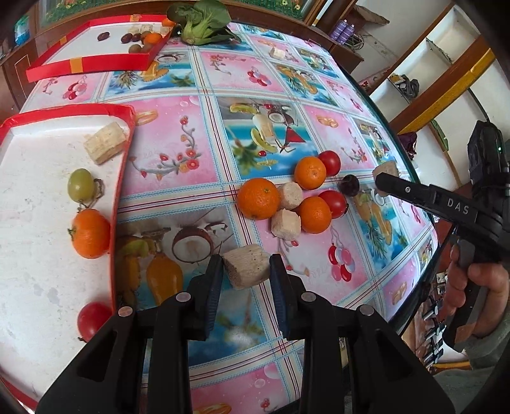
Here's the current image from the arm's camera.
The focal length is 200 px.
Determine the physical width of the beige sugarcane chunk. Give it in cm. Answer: Roughly 2.7 cm
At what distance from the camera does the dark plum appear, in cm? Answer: Roughly 21.9 cm
